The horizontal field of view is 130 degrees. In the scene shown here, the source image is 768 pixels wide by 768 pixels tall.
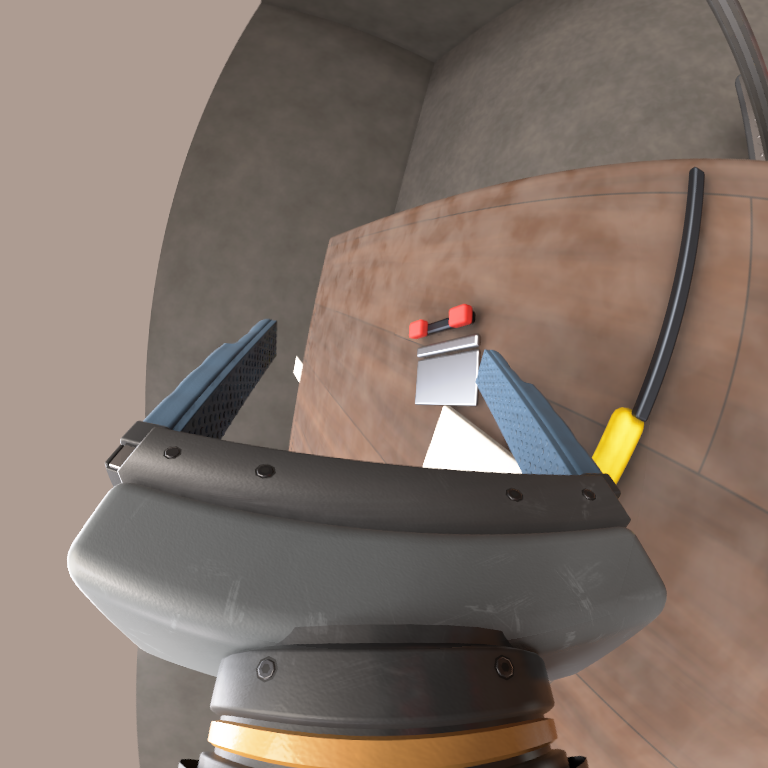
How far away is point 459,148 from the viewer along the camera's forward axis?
1.656 metres

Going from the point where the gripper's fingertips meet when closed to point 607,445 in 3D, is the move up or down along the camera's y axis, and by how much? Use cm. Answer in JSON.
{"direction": "down", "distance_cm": 5.0}

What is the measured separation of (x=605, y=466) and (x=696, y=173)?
16.3 centimetres

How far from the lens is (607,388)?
16.0cm

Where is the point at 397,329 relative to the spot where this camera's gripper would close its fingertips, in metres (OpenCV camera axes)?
(0.018, -0.044, 0.186)

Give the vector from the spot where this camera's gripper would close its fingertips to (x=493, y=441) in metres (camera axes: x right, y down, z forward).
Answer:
(0.081, 0.061, 0.024)

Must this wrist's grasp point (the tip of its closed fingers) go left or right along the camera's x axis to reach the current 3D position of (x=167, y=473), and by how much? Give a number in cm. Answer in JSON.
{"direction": "left", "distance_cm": 4.5}

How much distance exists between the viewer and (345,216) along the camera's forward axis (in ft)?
7.366

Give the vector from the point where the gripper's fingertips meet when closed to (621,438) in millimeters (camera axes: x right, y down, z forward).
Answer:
(118, 46, -72)

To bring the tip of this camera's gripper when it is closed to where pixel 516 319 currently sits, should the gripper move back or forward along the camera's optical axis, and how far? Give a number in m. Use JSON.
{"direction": "forward", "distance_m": 0.022}

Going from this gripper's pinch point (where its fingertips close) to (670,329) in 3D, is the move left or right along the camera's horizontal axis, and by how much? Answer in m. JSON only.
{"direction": "right", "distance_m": 0.135}

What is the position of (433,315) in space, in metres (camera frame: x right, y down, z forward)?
(0.049, -0.068, 0.328)

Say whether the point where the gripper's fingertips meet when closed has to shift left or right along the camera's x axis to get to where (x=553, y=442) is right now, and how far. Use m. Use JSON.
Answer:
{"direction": "right", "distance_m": 0.068}

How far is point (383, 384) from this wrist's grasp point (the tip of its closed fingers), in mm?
204

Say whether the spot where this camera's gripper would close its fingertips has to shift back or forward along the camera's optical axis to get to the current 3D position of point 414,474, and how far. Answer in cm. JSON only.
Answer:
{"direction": "back", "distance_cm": 13.0}

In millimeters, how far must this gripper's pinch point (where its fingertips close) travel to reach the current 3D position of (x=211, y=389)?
112

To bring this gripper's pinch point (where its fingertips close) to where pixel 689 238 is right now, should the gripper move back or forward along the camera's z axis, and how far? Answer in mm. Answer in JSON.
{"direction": "back", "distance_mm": 102}

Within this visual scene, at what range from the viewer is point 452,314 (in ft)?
0.887
